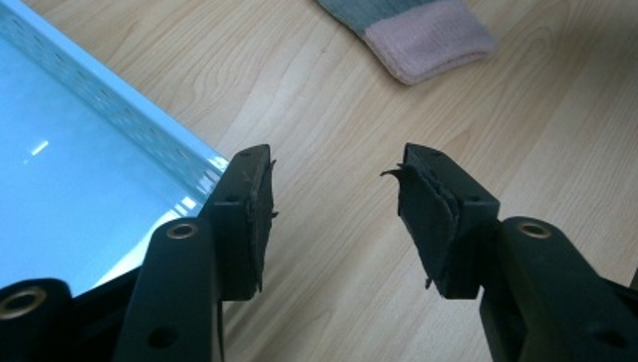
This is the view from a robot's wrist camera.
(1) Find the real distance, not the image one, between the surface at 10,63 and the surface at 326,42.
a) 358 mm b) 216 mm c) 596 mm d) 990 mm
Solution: b)
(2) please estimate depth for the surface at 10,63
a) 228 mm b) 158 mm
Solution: a)
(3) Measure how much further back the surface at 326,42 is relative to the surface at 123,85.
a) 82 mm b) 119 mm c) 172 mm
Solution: b)
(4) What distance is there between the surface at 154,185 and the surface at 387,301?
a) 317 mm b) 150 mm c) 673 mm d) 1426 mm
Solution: b)
